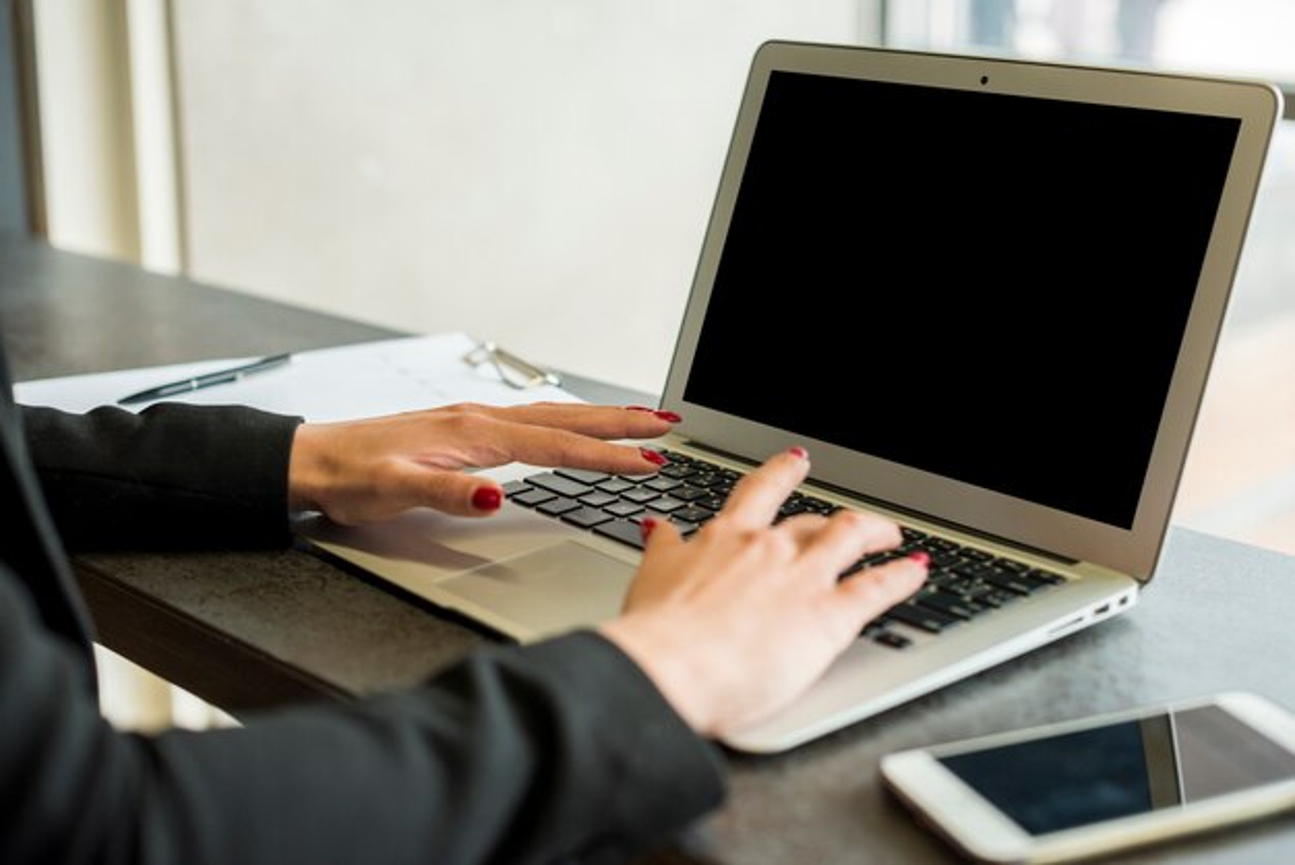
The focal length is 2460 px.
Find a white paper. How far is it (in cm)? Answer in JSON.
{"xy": [317, 383], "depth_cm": 137.0}
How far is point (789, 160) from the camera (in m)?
1.234
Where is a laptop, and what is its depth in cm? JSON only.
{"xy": [915, 356], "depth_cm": 117.0}
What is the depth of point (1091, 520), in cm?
108.7
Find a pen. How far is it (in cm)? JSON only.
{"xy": [205, 379], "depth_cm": 135.1}
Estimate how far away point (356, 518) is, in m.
1.128
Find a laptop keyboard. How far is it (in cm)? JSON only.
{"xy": [708, 493], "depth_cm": 116.8}
